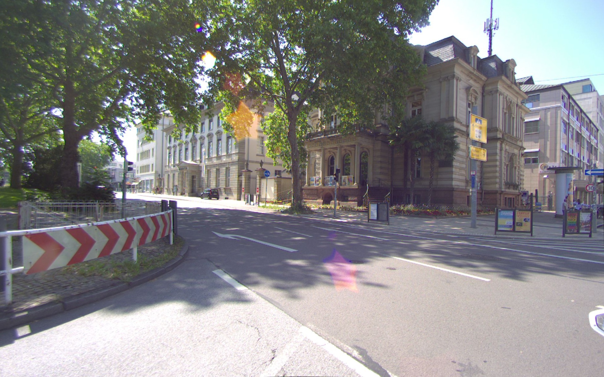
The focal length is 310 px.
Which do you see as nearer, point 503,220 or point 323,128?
point 503,220

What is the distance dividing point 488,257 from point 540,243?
13.9 ft

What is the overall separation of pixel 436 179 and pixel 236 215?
17.3 m

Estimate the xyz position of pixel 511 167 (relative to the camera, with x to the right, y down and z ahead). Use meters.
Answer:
(20.75, -2.24, 31.04)

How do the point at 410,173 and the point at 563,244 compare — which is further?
the point at 410,173

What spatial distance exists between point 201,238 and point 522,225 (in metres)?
13.2

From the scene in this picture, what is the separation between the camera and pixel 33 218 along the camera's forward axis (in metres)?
9.30

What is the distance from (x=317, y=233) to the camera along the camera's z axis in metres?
10.7

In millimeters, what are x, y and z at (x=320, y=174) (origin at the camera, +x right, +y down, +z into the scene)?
(1557, -1574, 30324)

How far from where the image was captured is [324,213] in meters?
20.9

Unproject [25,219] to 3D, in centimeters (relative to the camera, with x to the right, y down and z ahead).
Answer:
(-736, 73, 818)

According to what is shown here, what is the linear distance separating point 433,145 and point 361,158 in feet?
23.0

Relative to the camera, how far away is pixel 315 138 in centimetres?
3070

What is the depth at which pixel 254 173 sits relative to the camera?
150ft

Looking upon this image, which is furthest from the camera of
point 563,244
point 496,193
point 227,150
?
point 227,150

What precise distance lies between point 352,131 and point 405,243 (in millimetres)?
18267

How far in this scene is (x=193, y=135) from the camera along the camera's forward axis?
55.3 meters

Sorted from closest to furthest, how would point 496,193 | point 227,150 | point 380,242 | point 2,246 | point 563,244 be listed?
point 2,246, point 380,242, point 563,244, point 496,193, point 227,150

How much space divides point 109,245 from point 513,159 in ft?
119

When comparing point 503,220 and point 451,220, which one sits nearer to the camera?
point 503,220

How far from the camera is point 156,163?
74518mm

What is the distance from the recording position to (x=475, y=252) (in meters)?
7.90

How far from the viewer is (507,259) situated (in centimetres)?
692
